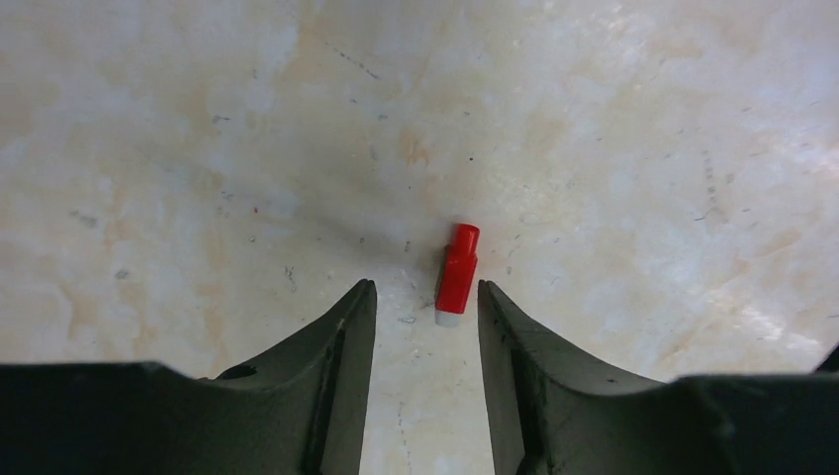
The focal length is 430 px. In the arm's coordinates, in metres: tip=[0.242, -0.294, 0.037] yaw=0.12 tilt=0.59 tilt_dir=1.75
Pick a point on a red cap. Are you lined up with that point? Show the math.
Red cap: at (461, 257)
Spot straight below the gripper: (429, 267)
Error right in the image: about 0.013 m
Error up in the image: about 0.007 m
Image right, in the arm's axes = (cos(yaw), sin(yaw)) = (cos(0.12), sin(0.12)) = (0.993, 0.120)
Image up, in the arm's axes = (-sin(yaw), cos(yaw)) = (-0.120, 0.993)
Move = error right * image right + error up * image up = 0.013 * (0.993, 0.120) + 0.007 * (-0.120, 0.993) = (0.012, 0.009) m
New position = tip + move = (0.242, -0.294) + (0.012, 0.009) = (0.254, -0.285) m
Length of the move = sqrt(0.012^2 + 0.009^2) = 0.015 m
Lined up (within 0.02 m)? 0.015 < 0.02, so yes
